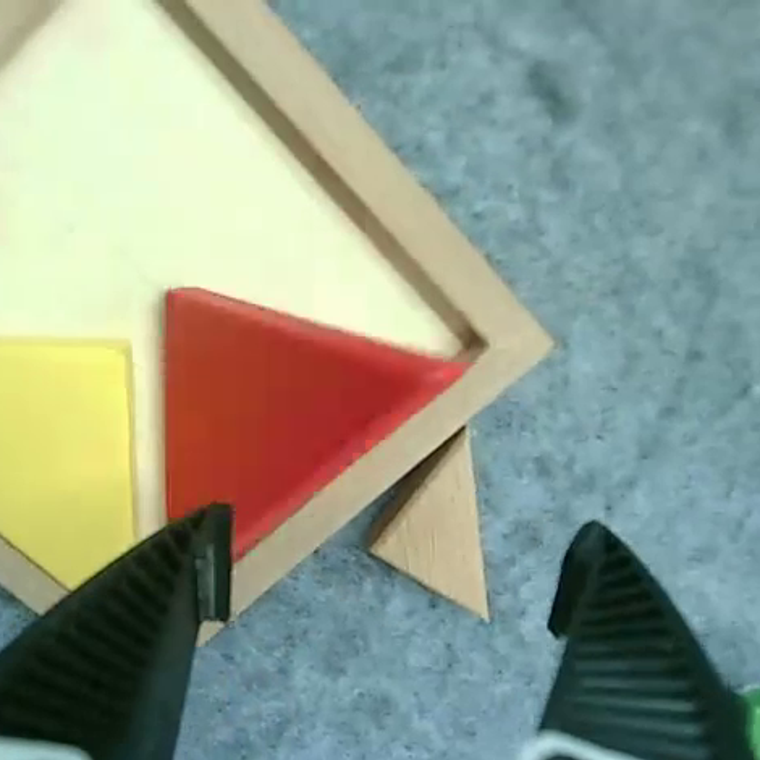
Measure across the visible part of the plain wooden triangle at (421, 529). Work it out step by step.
Actual span: about 2.3 cm
Edges: (369, 535), (477, 524)
Apparent span = sqrt((477 - 369)^2 + (535 - 524)^2) = 109 px
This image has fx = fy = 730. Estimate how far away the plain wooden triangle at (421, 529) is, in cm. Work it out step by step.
Depth = focal length * actual span / apparent span = 730 * 2.3 / 109 = 15.4 cm
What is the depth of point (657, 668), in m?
0.085
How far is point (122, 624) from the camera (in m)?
0.094
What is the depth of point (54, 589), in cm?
15.9
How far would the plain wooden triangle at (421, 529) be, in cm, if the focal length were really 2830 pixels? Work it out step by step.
Depth = focal length * actual span / apparent span = 2830 * 2.3 / 109 = 59.7 cm
